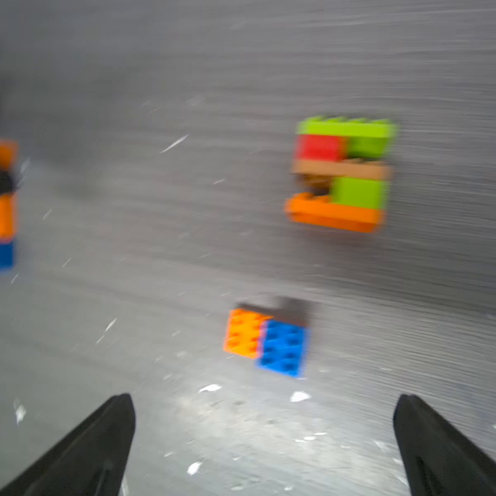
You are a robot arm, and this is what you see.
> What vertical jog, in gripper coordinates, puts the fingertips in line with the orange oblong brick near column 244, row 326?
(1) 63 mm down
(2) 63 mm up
1
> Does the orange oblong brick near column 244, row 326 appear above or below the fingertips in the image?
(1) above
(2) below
1
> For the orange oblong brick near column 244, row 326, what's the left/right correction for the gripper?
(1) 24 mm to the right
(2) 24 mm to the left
2
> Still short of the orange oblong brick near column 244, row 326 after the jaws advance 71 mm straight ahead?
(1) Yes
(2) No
1
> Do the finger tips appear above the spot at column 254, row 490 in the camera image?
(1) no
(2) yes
2
